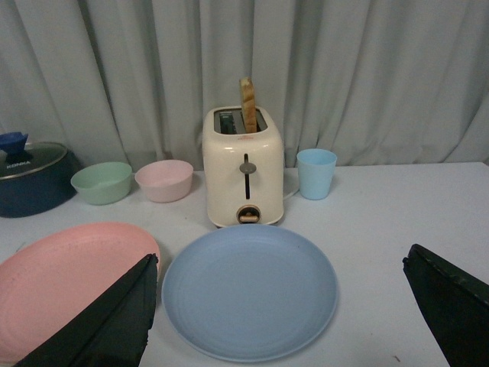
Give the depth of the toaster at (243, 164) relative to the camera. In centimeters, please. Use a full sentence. The camera depth at the toaster at (243, 164) is 44.1 centimeters.
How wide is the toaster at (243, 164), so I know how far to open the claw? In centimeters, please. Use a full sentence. The width across the toaster at (243, 164) works out to 12.4 centimeters.
